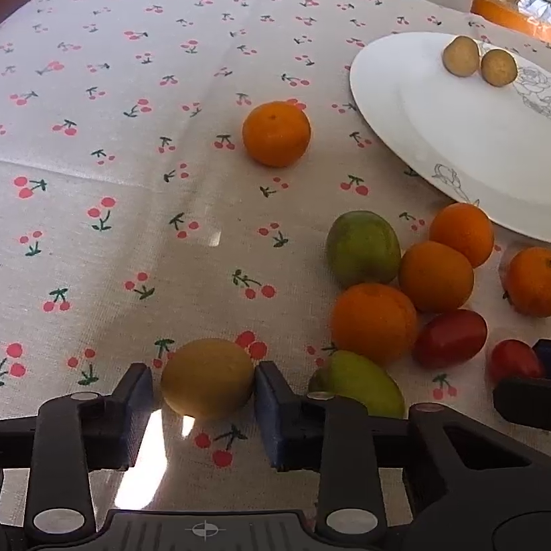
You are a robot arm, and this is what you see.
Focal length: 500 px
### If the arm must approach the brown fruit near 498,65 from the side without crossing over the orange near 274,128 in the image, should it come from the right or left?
right

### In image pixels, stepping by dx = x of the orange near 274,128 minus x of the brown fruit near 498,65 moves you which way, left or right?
left

